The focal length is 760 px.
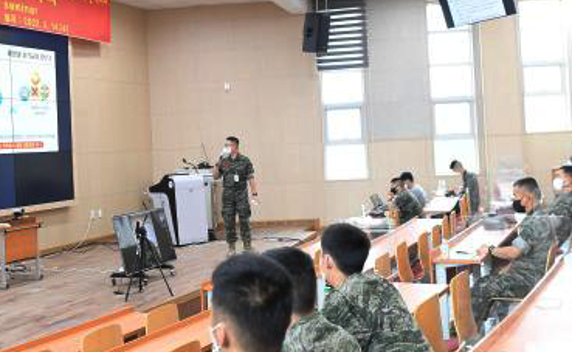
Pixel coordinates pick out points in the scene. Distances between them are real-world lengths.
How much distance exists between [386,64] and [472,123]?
187cm

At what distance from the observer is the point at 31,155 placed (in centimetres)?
1068

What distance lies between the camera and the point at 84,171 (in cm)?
1198

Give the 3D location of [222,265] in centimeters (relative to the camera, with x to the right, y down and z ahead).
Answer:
(-17, 24, 204)

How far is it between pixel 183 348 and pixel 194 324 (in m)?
1.04

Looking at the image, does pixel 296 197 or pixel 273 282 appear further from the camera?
pixel 296 197

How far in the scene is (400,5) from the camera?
13.9 meters

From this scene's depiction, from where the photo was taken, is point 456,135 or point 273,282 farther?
point 456,135

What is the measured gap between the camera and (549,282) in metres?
4.79

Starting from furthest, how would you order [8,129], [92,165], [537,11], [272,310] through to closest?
[537,11] > [92,165] > [8,129] > [272,310]

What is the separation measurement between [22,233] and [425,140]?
300 inches

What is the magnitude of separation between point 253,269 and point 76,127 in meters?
10.4

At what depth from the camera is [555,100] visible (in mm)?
14549

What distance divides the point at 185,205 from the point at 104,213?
1520 mm

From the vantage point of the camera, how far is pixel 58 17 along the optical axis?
434 inches

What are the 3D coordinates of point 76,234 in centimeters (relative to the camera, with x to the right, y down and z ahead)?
(-329, 92, 1177)

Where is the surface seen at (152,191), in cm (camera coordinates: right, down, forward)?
(-217, 25, 1227)

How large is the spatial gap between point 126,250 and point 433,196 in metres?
7.38

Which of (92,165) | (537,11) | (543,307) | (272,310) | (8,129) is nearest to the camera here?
(272,310)

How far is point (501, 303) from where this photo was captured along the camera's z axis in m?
5.79

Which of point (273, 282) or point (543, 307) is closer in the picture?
point (273, 282)

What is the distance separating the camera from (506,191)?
11990 millimetres

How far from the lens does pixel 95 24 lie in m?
11.9
